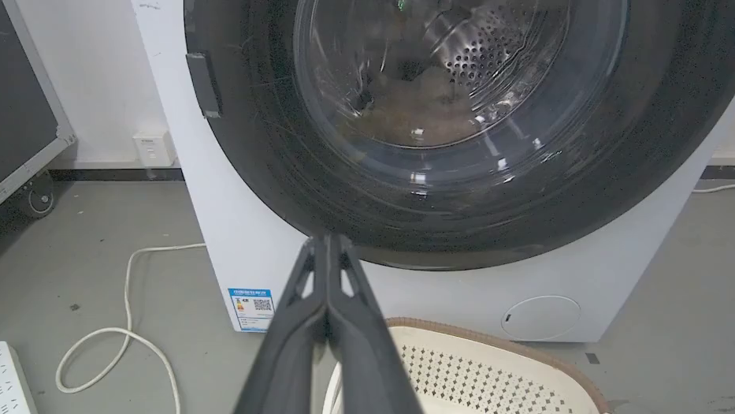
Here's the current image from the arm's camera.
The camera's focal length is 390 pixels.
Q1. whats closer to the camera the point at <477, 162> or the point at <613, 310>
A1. The point at <477, 162>

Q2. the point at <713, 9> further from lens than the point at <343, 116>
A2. No

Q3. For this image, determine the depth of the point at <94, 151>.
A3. About 1.072 m

